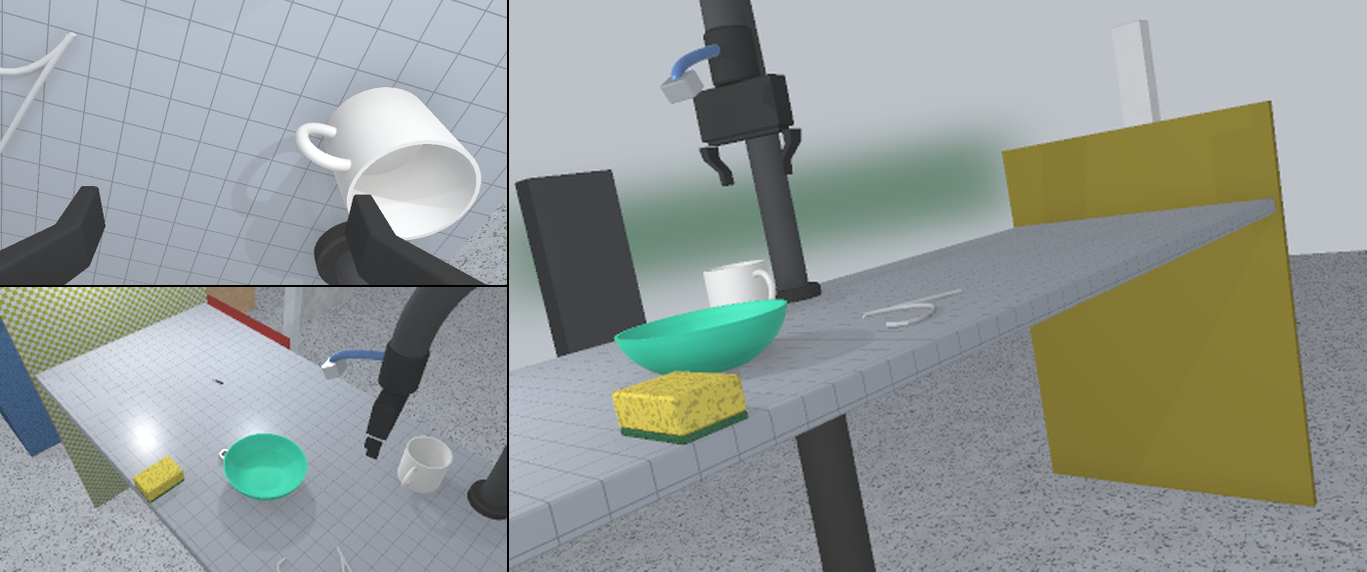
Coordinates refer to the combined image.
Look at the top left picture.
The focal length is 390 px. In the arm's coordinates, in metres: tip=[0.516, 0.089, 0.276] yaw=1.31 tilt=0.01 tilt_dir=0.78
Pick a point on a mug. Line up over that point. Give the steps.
Mug: pixel (403, 175)
Going straight down, the gripper lands at: (228, 39)
Gap right in the image ≈ 0.161 m
Gap up in the image ≈ -0.116 m
Image right, in the arm's axes = (cos(yaw), sin(yaw)) = (cos(1.31), sin(1.31)) = (0.258, 0.966)
Image up, in the arm's axes = (-sin(yaw), cos(yaw)) = (-0.966, 0.258)
Move = gap right * image right + gap up * image up = 0.161 * (0.258, 0.966) + (-0.116) * (-0.966, 0.258) = (0.154, 0.126) m
New position = tip + move = (0.516, 0.089) + (0.154, 0.126) = (0.670, 0.215) m
Distance to move = sqrt(0.154^2 + 0.126^2) = 0.199 m
Lined up before the move (within 0.02 m)? 0.199 >= 0.02, so no
